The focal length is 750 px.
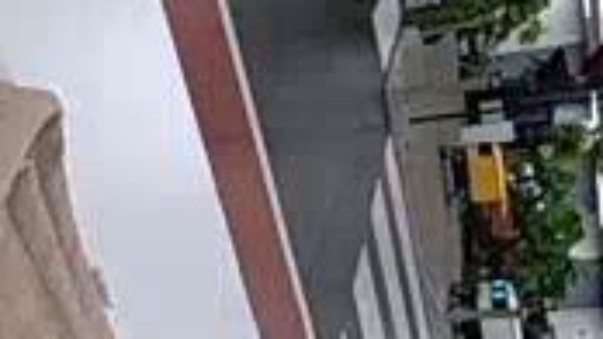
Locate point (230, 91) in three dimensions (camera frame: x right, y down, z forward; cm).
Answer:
(-30.5, -32.6, 314.1)

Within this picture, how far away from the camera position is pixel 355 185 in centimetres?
516.0

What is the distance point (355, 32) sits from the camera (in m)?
5.79

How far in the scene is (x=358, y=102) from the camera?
219.71 inches

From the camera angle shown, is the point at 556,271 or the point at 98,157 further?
the point at 556,271

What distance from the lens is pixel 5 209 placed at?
0.32m

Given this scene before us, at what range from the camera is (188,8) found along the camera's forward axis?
2.81 metres

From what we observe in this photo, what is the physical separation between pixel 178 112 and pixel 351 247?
172.94 inches

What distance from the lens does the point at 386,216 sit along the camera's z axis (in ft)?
19.98

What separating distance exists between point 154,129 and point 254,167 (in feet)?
9.31

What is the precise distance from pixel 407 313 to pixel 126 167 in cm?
622.8

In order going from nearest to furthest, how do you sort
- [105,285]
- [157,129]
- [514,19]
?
[105,285], [157,129], [514,19]

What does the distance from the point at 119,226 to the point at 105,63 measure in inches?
3.82

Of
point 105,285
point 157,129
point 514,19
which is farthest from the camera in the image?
point 514,19

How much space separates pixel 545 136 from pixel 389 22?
4.48 m

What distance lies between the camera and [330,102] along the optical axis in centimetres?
480.1

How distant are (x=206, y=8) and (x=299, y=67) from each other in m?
1.26

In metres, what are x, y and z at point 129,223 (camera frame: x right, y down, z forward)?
(-0.103, 0.032, 0.441)

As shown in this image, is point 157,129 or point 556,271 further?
point 556,271

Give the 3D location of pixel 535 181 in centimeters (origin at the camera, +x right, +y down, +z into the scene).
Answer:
(329.8, 17.7, 1107.7)

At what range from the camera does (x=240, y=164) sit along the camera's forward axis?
10.406 feet

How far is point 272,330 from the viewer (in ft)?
10.92

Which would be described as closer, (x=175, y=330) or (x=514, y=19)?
(x=175, y=330)
